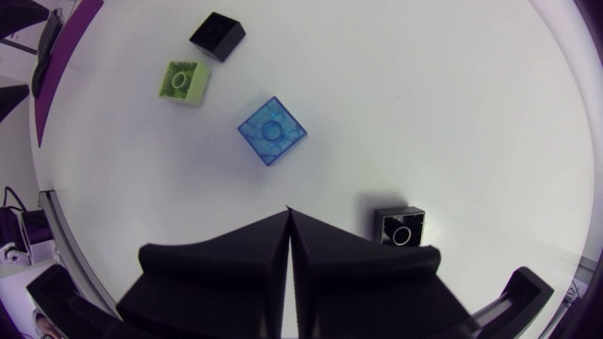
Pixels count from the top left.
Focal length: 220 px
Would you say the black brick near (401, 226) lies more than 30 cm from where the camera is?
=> No
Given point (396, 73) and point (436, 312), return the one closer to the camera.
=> Point (436, 312)
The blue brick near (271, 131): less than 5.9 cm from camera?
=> No
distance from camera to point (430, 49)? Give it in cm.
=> 14.2 cm
